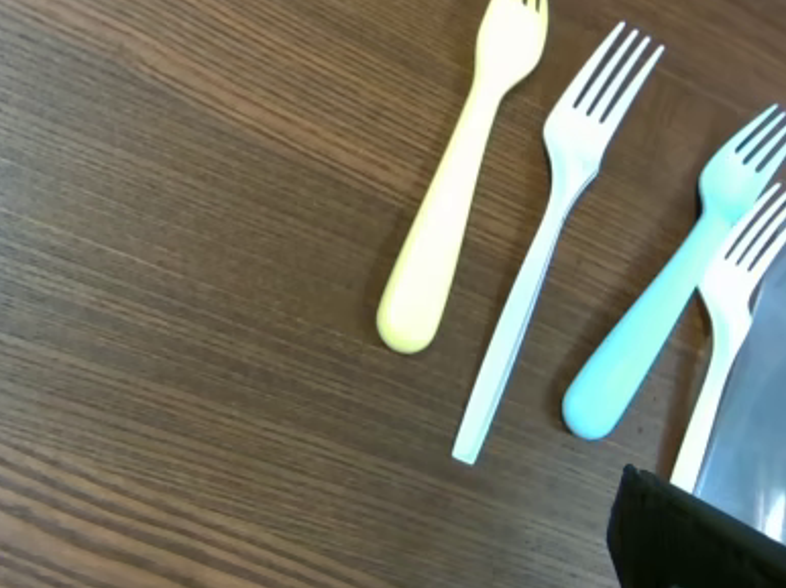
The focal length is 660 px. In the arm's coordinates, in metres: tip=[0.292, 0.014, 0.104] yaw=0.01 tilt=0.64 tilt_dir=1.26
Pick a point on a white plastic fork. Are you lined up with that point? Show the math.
White plastic fork: pixel (760, 234)
Spot straight below the gripper: (209, 427)
Error right in the image ≈ 0.224 m
Error up in the image ≈ 0.074 m
Image right, in the arm's axes = (cos(yaw), sin(yaw)) = (cos(0.01), sin(0.01)) = (1.000, 0.010)
Image up, in the arm's axes = (-sin(yaw), cos(yaw)) = (-0.010, 1.000)
Move = error right × image right + error up × image up = 0.224 × (1.000, 0.010) + 0.074 × (-0.010, 1.000) = (0.223, 0.076) m
Goal = tip + move = (0.292, 0.014) + (0.223, 0.076) = (0.515, 0.090) m
Distance to move = √(0.223² + 0.076²) = 0.236 m
Lined up (within 0.02 m)? 0.236 ≥ 0.02, so no
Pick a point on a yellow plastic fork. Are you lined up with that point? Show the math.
Yellow plastic fork: pixel (512, 33)
Spot straight below the gripper: (209, 427)
Error right in the image ≈ 0.107 m
Error up in the image ≈ 0.143 m
Image right, in the arm's axes = (cos(yaw), sin(yaw)) = (cos(0.01), sin(0.01)) = (1.000, 0.010)
Image up, in the arm's axes = (-sin(yaw), cos(yaw)) = (-0.010, 1.000)
Move = error right × image right + error up × image up = 0.107 × (1.000, 0.010) + 0.143 × (-0.010, 1.000) = (0.106, 0.144) m
Goal = tip + move = (0.292, 0.014) + (0.106, 0.144) = (0.398, 0.158) m
Distance to move = √(0.106² + 0.144²) = 0.179 m
Lined up (within 0.02 m)? 0.179 ≥ 0.02, so no
